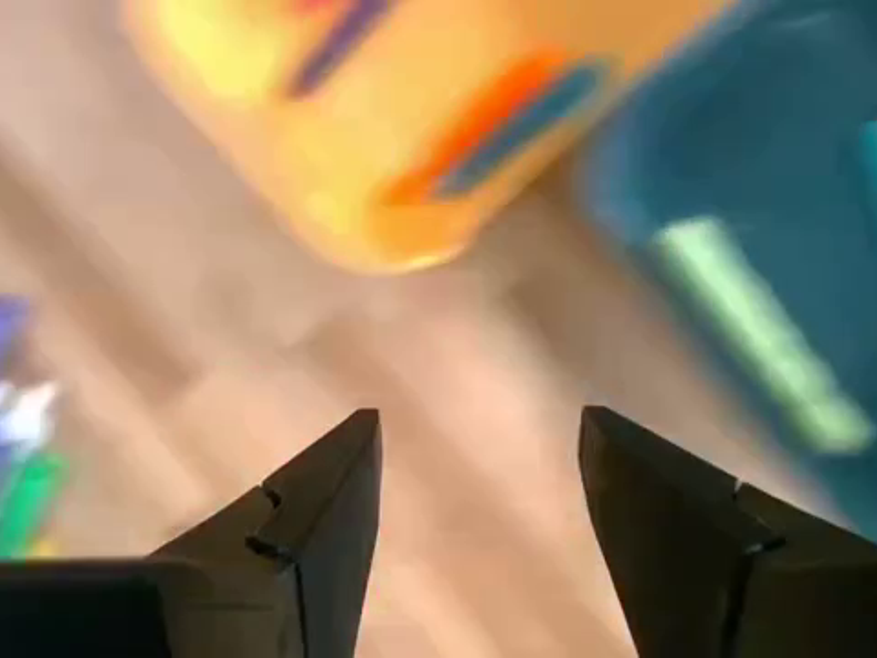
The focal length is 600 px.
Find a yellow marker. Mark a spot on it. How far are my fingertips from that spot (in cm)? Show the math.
Where the fingertips would meet: pixel (487, 431), depth ≈ 10.9 cm
Yellow marker: pixel (731, 291), depth ≈ 24.7 cm
Ahead = object depth − fingertip depth = 24.7 − 10.9 = 13.8 cm
Right of the fingertips ≈ 11.6 cm
Down from the fingertips ≈ -3.5 cm
Straight-line distance = √(ahead² + right² + down²) = √(13.8² + 11.6² + (-3.5)²) = 18.4 cm
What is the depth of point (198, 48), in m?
0.27
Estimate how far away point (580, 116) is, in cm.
24.4
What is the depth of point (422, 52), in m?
0.26
